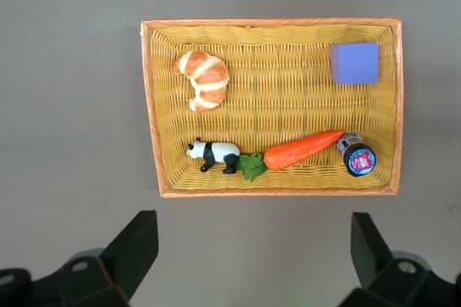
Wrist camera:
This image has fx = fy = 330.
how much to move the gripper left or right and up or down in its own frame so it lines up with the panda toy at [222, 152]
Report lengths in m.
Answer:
Left: 0.08 metres, then down: 0.05 metres.
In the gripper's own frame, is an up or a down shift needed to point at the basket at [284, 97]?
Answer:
Up.
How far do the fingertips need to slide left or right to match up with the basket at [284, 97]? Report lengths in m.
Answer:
Right: 0.03 metres.
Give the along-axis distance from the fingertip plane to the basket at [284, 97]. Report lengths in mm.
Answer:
416 millimetres.
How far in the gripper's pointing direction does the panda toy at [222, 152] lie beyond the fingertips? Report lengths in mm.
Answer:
392 millimetres.
